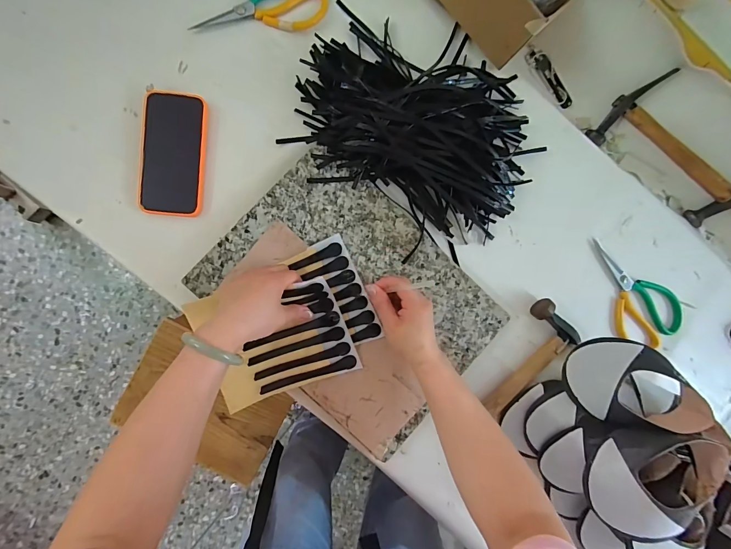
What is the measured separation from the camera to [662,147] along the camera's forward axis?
1.843 ft

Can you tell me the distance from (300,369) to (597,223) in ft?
1.671

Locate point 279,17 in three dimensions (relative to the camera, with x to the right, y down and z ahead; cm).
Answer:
(-12.4, -36.9, 49.6)

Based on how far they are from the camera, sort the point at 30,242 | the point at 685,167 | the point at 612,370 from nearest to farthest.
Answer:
the point at 612,370 → the point at 685,167 → the point at 30,242

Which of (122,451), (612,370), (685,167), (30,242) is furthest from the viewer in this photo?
(30,242)

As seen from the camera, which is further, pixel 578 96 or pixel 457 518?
pixel 578 96

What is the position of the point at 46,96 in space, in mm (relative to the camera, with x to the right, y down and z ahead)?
(-439, -244, 477)

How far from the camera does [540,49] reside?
0.583 meters

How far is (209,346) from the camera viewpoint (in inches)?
14.14

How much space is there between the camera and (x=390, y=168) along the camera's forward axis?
0.484 metres

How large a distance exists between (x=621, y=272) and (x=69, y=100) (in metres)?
0.849

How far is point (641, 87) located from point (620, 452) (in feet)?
1.764

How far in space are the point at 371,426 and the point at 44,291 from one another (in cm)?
123.9

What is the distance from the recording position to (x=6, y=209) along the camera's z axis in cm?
111.4

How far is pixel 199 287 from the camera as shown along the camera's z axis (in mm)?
467

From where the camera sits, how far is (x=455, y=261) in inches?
20.72

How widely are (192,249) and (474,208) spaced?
1.337 ft

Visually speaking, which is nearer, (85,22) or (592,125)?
(85,22)

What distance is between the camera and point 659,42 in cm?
49.8

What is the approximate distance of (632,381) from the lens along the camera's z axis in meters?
0.491

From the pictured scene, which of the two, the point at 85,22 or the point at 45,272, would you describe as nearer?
the point at 85,22

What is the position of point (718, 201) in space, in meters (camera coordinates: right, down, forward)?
(0.572, -0.118, 0.562)

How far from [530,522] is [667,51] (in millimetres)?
652
